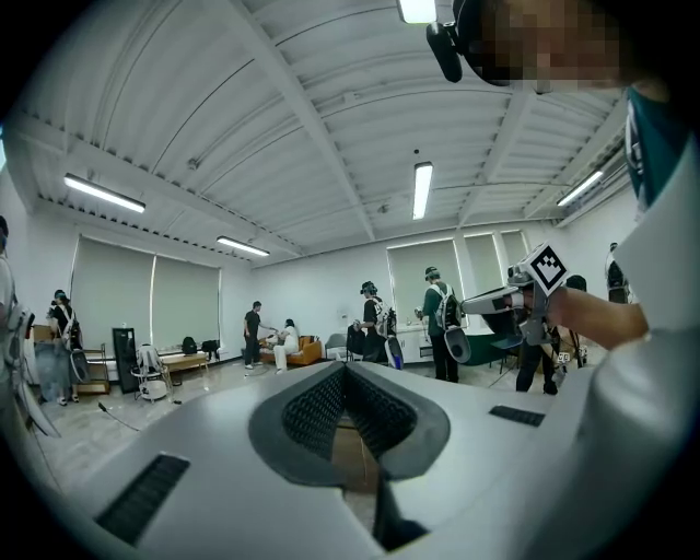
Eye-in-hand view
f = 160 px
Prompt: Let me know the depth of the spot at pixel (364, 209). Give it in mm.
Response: The spot at pixel (364, 209) sits about 2857 millimeters away.

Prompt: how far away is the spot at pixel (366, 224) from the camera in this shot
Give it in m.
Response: About 2.985 meters from the camera.

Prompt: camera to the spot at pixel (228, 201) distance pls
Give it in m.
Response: 2.054 meters.

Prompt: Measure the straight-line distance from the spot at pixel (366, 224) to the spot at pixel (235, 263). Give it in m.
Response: The distance is about 4.138 meters.

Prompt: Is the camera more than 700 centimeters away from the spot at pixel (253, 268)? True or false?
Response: false

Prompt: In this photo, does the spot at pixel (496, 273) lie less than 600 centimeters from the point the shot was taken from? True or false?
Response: true

